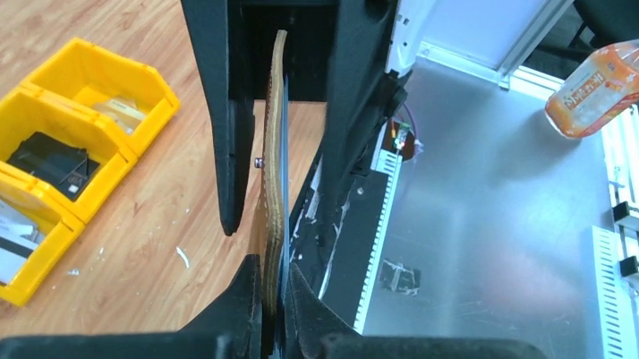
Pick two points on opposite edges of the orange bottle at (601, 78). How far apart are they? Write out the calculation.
Real span: about 10.3 cm
Edge pixels: (587, 59), (624, 108)
Span in pixels = sqrt((624 - 587)^2 + (108 - 59)^2) = 61 px
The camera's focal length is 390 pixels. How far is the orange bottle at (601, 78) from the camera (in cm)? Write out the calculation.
Depth = focal length * real span / span in pixels = 390 * 10.3 / 61 = 65.9 cm
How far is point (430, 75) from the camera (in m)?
0.769
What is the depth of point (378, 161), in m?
0.643
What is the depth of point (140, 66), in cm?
56.7
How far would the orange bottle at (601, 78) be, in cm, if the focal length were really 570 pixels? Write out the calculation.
Depth = focal length * real span / span in pixels = 570 * 10.3 / 61 = 96.2 cm
